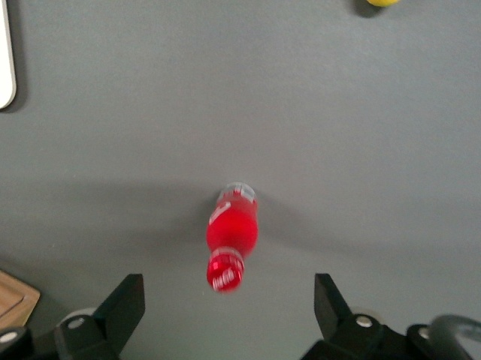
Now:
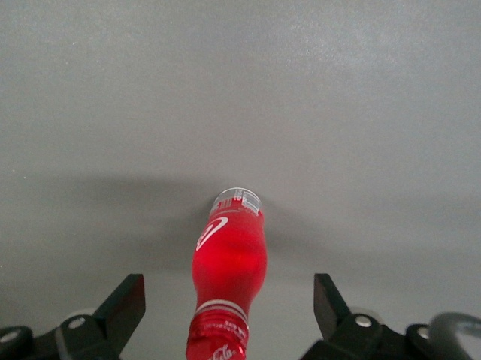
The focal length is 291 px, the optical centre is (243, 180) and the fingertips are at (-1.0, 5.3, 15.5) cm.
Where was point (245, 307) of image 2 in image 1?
[242, 255]
